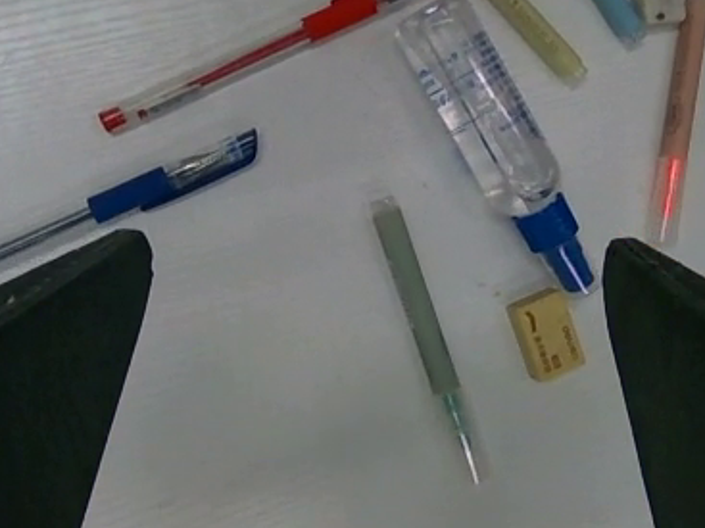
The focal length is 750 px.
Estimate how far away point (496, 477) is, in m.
0.306
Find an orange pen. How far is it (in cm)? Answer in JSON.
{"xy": [677, 114], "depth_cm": 33.5}
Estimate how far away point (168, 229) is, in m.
0.280
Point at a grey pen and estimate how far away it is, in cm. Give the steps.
Pixel: (423, 335)
Edges: (381, 200), (477, 482)
Span in pixels = √((477 − 381)² + (482 − 200)²) = 298 px
Real span ≈ 12.1 cm
Distance = focal length × real span / span in pixels = 750 × 12.1 / 298 = 30.5 cm
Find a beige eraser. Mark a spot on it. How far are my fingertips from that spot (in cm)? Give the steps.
Where the fingertips would meet: pixel (371, 248), depth ≈ 14.9 cm
Beige eraser: pixel (546, 335), depth ≈ 30.4 cm
Forward = object depth − fingertip depth = 30.4 − 14.9 = 15.5 cm
Right of the fingertips ≈ 6.5 cm
Down from the fingertips ≈ 5.3 cm
Straight-line distance = √(forward² + right² + down²) = √(15.5² + 6.5² + 5.3²) = 17.6 cm
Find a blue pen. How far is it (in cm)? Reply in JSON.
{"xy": [62, 229], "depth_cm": 26.9}
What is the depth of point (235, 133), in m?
0.288
